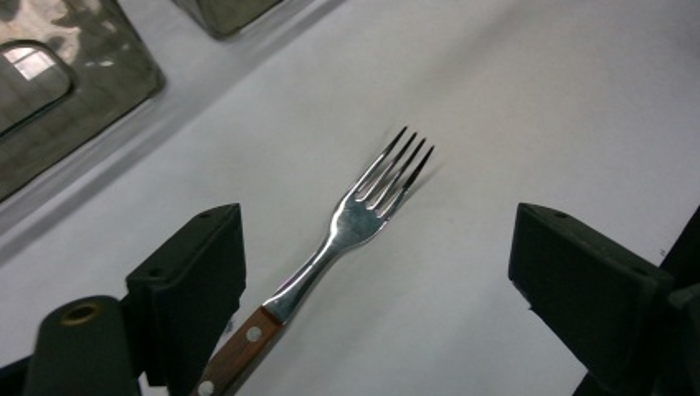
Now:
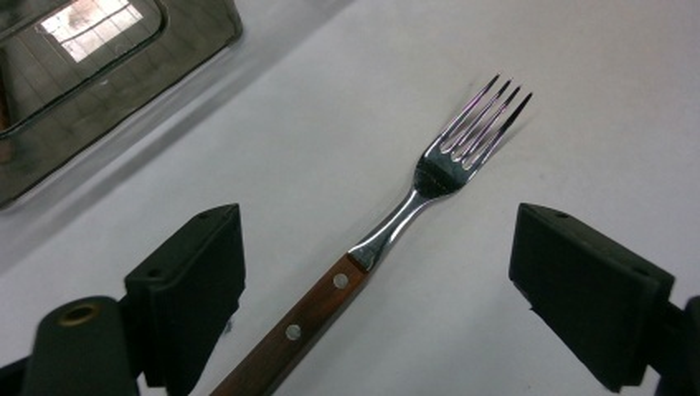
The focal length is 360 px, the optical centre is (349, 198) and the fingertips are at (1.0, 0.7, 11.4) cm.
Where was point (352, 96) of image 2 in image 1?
[272, 147]
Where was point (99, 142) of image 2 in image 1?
[10, 199]
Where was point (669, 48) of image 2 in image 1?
[563, 97]
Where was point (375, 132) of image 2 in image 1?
[294, 183]
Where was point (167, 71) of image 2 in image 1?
[86, 125]
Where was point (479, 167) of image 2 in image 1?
[392, 214]
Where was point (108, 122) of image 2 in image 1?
[19, 180]
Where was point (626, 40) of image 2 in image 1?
[526, 89]
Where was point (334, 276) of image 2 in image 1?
[248, 329]
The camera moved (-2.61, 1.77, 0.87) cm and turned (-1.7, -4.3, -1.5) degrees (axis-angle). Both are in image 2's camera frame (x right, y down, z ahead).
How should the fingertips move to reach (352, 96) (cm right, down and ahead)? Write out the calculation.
In image 1: (272, 147)
Lens distortion: small
Corrected for the turn = (272, 147) rotated by (1.7, 4.3, 1.5) degrees = (301, 135)
Disparity in x = 301 - 352 = -51 px
Pixels from centre = 301 - 349 = -48 px
Depth = (focal length * move right - pixels from centre * move ahead) / disparity = (360 * (-2.61) - (-48) * 0.87) / (-51) = (-939.6 - (-41.76)) / (-51) = -897.84 / (-51) = 17.6 cm
Right of the camera = (x - centre x) * depth / focal length = (352 - 349) * 17.6 / 360 = 0.1 cm
Down from the camera = (y - centre y) * depth / focal length = (96 - 198) * 17.6 / 360 = -5.0 cm
Offset = (right, down, depth) - fingertips = (0.1, -5.0, 17.6) - (1.0, 0.7, 11.4) = (-0.9, -5.7, 6.2) cm
Between the fingers? no
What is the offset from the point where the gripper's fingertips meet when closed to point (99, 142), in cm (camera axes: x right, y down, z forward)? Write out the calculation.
In image 1: (10, 199)
Lens distortion: small
Corrected for the turn = (10, 199) rotated by (1.7, 4.3, 1.5) degrees = (58, 181)
Disparity in x = 58 - 99 = -41 px
Pixels from centre = 58 - 349 = -291 px
Depth = (focal length * move right - pixels from centre * move ahead) / disparity = (360 * (-2.61) - (-291) * 0.87) / (-41) = (-939.6 - (-253.17)) / (-41) = -686.43 / (-41) = 16.7 cm
Right of the camera = (x - centre x) * depth / focal length = (99 - 349) * 16.7 / 360 = -11.6 cm
Down from the camera = (y - centre y) * depth / focal length = (142 - 198) * 16.7 / 360 = -2.6 cm
Offset = (right, down, depth) - fingertips = (-11.6, -2.6, 16.7) - (1.0, 0.7, 11.4) = (-12.6, -3.3, 5.3) cm
Between the fingers? no
